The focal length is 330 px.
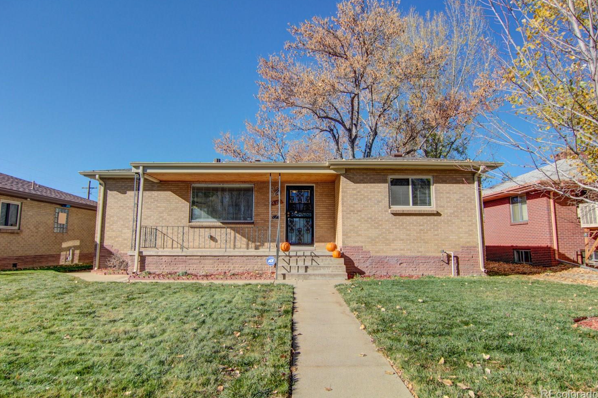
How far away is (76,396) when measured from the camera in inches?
103

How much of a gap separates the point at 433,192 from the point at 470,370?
7.69 meters

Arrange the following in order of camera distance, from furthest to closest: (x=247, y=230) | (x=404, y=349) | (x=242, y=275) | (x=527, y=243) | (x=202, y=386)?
(x=527, y=243)
(x=247, y=230)
(x=242, y=275)
(x=404, y=349)
(x=202, y=386)

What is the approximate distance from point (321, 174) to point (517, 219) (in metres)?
9.64

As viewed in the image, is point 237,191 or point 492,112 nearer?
point 492,112

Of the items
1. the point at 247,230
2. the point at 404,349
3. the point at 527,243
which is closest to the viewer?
the point at 404,349

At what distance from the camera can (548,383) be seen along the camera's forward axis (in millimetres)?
2846

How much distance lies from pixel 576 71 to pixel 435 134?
49.5 feet

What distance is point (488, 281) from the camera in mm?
8585

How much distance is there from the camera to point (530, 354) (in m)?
3.52

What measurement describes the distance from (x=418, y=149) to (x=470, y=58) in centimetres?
584

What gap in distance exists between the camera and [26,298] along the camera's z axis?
19.2 feet

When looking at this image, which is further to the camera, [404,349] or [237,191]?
[237,191]

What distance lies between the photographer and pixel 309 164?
10.2 meters

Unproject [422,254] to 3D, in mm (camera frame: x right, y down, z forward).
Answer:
(3669, 1655, 9957)

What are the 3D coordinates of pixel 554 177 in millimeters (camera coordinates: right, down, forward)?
(4360, -377, 5748)

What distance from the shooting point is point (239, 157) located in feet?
67.4

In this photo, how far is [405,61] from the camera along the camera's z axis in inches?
699

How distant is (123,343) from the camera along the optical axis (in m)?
3.77

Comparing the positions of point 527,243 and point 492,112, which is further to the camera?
point 527,243

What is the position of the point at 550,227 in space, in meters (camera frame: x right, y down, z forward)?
(9.23, 1.03, 12.37)

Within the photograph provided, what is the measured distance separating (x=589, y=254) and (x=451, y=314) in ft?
33.0

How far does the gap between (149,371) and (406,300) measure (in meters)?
4.45
